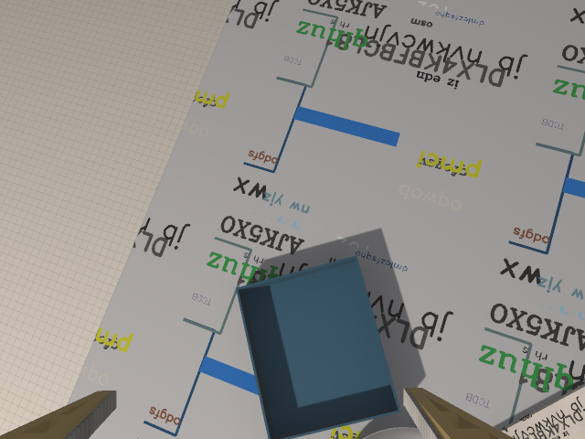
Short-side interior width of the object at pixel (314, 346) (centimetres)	11.8
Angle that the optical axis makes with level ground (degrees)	74
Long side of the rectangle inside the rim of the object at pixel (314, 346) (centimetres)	14.1
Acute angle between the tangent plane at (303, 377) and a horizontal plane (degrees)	0
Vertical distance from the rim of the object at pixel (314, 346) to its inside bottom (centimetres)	2.4
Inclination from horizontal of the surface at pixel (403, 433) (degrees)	38
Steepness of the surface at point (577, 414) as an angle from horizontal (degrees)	0
